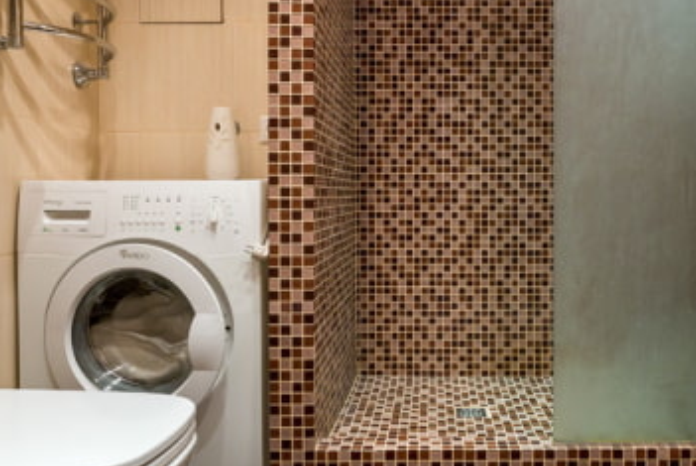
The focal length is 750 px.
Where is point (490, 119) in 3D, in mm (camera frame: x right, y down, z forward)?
(548, -432, 2798)

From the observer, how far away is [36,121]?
7.51ft

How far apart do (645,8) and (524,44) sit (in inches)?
36.2

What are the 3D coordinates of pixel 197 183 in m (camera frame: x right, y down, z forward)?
(-0.40, -0.14, 2.10)

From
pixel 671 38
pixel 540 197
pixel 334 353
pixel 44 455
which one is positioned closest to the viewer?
pixel 44 455

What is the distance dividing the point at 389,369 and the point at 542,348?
1.94 ft

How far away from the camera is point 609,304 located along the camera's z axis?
1.94m

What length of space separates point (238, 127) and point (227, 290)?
29.7 inches

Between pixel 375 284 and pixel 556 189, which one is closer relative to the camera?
pixel 556 189

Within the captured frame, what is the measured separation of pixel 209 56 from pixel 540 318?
1546 mm

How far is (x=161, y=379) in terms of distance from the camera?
2.20 meters

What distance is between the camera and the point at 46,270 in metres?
2.16

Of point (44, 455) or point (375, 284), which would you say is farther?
point (375, 284)

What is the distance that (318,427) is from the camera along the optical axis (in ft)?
6.83

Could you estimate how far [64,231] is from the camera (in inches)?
84.7

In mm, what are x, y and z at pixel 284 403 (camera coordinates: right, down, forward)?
(-159, 448, 2053)

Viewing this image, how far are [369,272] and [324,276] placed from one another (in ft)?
2.45

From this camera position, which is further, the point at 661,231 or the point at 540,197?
the point at 540,197

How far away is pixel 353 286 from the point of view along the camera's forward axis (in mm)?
2831

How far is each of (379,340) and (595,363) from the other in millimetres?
1094

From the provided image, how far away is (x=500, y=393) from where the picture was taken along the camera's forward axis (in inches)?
103

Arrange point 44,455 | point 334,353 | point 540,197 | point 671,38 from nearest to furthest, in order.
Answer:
1. point 44,455
2. point 671,38
3. point 334,353
4. point 540,197

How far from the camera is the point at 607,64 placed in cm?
188
